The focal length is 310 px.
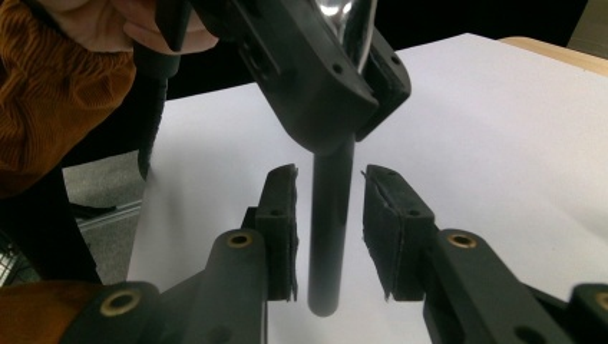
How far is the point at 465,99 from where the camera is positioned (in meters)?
0.34

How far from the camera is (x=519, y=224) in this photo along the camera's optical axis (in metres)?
0.21

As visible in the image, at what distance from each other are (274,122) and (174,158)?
0.12 m

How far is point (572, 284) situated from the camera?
17.4 cm

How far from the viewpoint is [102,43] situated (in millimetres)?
165

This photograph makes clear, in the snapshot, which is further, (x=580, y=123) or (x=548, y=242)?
(x=580, y=123)

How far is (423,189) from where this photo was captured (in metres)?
0.24

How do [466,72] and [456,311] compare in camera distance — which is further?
[466,72]

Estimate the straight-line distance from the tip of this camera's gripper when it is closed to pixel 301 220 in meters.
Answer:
0.13

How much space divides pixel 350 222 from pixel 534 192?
138mm

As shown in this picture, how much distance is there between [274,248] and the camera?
75 mm

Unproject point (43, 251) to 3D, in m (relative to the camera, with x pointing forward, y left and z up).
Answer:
(0.363, 0.305, -0.094)

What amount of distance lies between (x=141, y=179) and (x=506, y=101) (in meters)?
1.37

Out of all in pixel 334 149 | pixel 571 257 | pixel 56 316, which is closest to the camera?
pixel 334 149

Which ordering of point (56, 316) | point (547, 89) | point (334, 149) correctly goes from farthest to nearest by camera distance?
point (547, 89) → point (56, 316) → point (334, 149)

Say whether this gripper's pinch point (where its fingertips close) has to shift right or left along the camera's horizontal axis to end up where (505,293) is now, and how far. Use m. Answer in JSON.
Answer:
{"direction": "right", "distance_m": 0.026}

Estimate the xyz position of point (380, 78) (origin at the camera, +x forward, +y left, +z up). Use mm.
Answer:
(85, -21, 26)

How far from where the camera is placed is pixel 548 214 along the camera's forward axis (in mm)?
212

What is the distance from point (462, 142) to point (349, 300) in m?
0.19

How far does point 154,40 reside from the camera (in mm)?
155

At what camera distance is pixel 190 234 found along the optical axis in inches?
9.49

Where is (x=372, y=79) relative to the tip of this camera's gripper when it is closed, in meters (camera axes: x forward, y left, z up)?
(-0.025, -0.010, 0.032)

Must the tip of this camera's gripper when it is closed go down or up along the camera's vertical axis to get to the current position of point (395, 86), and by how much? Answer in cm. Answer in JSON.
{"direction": "up", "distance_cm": 2.9}

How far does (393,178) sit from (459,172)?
0.19 meters

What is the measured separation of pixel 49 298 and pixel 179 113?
0.24m

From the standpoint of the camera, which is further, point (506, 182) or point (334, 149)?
point (506, 182)

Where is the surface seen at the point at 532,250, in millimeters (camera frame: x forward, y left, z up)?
(192, -143, -49)
